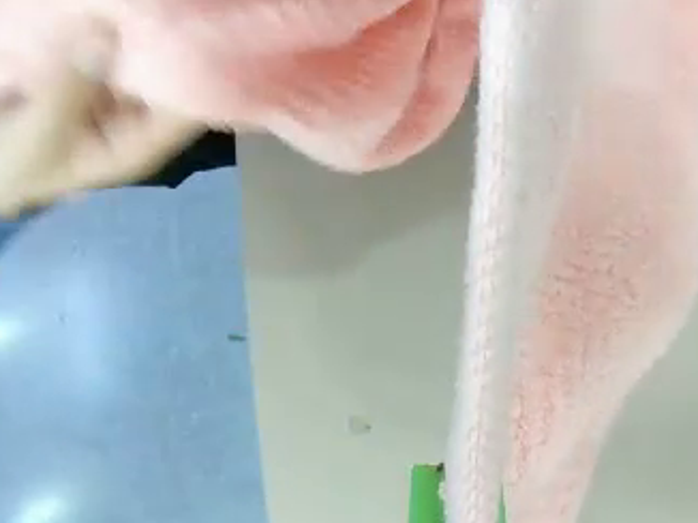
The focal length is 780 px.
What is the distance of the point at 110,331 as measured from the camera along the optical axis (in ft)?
6.784

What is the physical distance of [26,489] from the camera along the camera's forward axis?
8.341 feet

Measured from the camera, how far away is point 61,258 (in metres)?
2.100

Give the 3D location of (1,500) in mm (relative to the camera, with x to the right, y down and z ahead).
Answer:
(-1350, 874, 2667)

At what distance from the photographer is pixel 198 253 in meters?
1.835

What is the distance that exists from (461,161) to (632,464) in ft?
0.811

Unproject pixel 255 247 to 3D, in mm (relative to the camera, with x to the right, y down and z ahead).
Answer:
(-75, -11, 623)

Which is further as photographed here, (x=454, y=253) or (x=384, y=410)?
(x=384, y=410)

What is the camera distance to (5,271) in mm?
2255

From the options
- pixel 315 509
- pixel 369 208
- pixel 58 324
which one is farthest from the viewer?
pixel 58 324

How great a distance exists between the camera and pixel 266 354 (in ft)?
2.123

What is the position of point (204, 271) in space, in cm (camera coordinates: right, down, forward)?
(-34.7, 2.1, 183.8)

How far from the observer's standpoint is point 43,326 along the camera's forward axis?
2.222 meters

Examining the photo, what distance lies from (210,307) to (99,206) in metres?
0.424

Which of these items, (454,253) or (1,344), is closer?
(454,253)

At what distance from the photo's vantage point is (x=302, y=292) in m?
0.612

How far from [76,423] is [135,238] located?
0.710 metres

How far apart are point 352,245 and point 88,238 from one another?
1.604m

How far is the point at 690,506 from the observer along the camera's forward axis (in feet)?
1.642

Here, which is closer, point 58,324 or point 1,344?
point 58,324

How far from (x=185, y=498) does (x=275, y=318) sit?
165.1 centimetres

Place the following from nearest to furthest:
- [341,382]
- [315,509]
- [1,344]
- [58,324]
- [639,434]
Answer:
[639,434] < [341,382] < [315,509] < [58,324] < [1,344]

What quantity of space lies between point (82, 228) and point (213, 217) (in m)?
0.477
